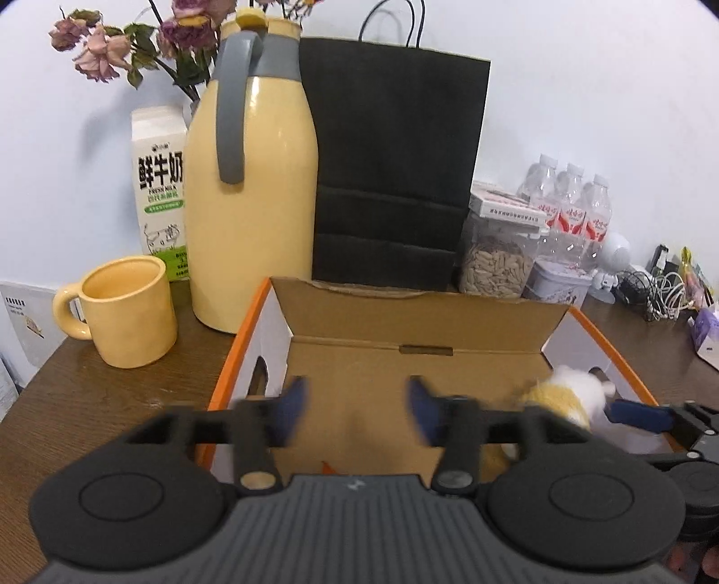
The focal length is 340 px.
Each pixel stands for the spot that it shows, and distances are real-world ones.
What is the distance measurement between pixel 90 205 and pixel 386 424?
0.685m

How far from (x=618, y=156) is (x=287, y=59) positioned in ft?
2.004

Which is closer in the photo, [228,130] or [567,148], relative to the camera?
[228,130]

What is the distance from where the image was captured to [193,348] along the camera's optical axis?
0.303 metres

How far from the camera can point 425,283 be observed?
461 mm

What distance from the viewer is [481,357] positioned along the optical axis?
343mm

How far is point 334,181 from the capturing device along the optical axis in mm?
409

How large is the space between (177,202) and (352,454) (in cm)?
34.9

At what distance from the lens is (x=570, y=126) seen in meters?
0.442

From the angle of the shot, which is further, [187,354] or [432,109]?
[432,109]

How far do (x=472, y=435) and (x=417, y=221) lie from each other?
373 mm

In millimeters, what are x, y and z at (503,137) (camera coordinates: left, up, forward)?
(-241, 266, 466)

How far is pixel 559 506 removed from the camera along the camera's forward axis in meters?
0.045

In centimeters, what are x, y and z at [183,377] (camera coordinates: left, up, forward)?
(15.7, -7.0, 26.9)

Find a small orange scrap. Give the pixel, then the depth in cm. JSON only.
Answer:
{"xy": [327, 467], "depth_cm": 21.2}

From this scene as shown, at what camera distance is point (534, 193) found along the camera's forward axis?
47.8 centimetres

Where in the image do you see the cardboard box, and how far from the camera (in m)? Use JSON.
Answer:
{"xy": [418, 360], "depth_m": 0.330}

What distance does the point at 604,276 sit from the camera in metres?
0.529

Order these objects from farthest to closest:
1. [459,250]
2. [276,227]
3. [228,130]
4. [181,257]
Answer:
[459,250] > [181,257] > [276,227] > [228,130]
